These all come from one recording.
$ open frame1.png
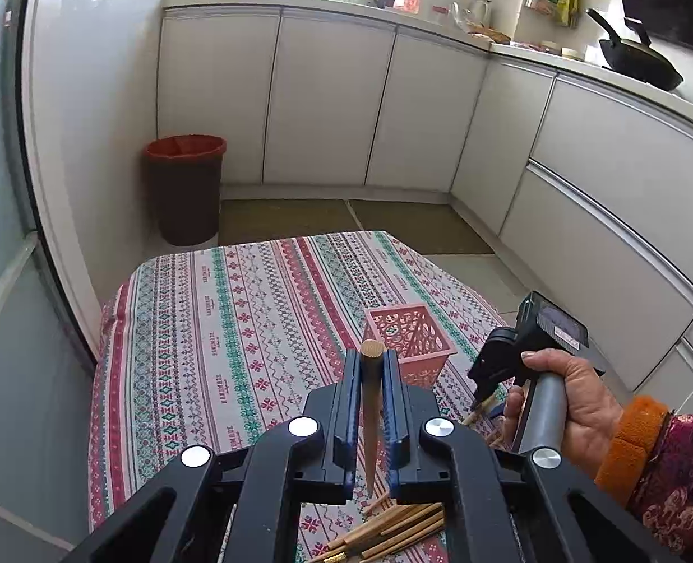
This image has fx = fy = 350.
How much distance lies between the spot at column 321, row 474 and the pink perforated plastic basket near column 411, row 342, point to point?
34.9 centimetres

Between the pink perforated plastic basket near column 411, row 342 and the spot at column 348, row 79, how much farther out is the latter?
64.2 centimetres

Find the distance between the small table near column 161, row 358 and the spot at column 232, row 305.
13.2 centimetres

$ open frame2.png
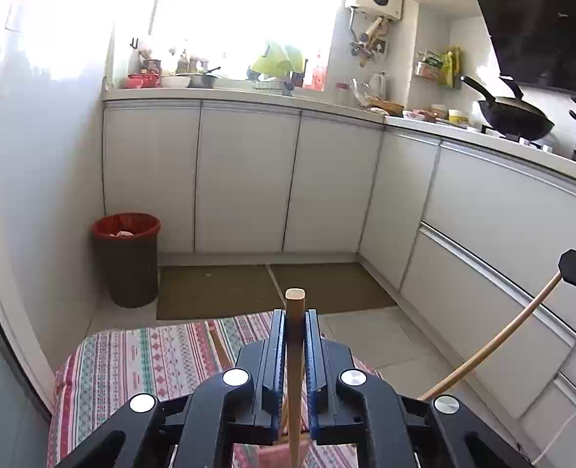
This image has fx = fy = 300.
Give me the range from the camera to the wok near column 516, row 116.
76.2 centimetres

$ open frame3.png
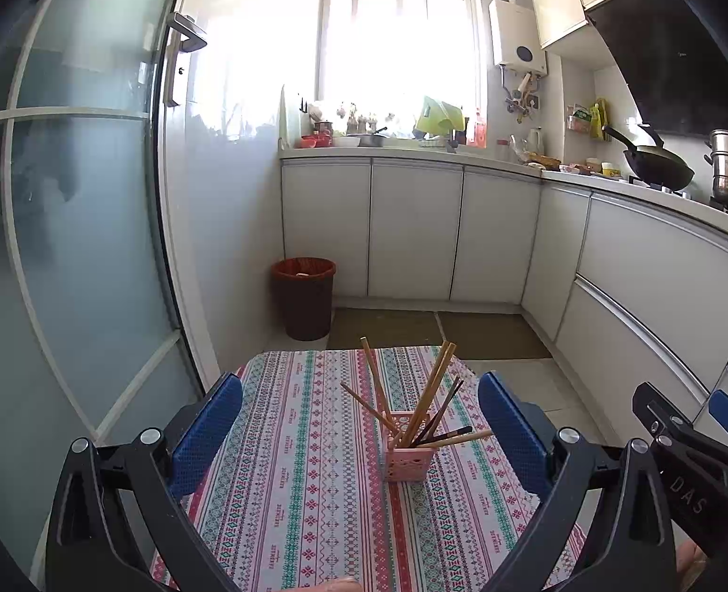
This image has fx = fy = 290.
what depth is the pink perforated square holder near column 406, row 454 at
35.4 centimetres

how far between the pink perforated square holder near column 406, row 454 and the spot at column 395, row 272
105.5 centimetres

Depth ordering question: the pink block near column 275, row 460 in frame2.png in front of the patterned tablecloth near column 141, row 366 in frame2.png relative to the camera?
yep

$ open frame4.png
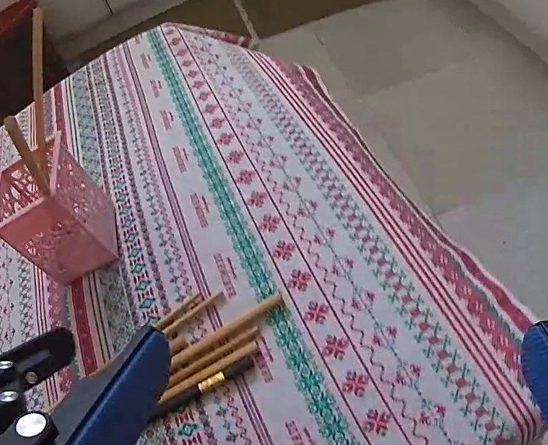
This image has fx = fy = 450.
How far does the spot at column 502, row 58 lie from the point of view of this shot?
74.5 centimetres

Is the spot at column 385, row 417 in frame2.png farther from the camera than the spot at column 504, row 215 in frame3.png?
nope

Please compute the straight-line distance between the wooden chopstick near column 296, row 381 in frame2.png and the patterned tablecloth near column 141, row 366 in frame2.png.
48.2 centimetres

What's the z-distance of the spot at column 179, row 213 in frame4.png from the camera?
38.6 centimetres

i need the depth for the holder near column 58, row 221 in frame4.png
32.2 centimetres

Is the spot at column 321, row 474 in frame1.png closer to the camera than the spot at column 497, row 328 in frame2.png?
yep

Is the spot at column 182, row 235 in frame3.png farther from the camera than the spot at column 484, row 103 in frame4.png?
nope

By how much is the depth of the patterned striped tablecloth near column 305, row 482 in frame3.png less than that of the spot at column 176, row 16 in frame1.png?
36.8 centimetres

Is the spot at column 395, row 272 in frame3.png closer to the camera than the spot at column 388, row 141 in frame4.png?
nope

